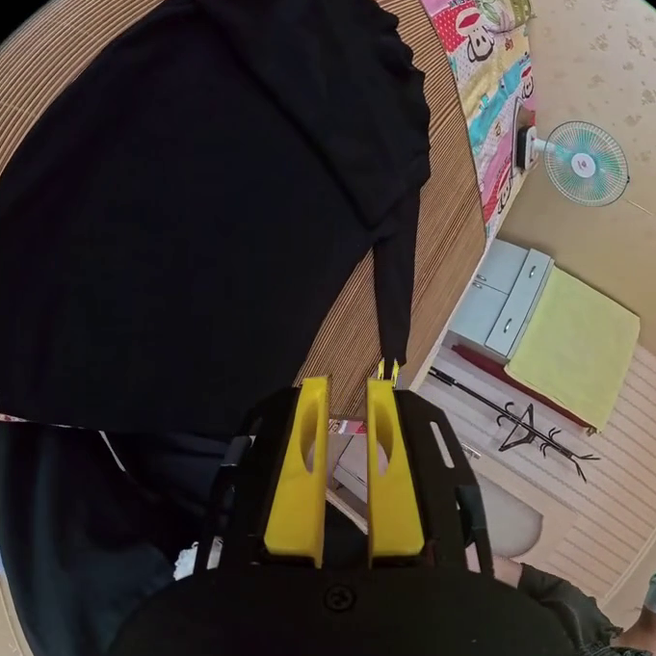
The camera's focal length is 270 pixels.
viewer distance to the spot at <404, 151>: 407 millimetres.
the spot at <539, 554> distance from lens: 1269 millimetres.
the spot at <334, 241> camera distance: 397 millimetres.
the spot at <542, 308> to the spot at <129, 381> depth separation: 1347 millimetres.
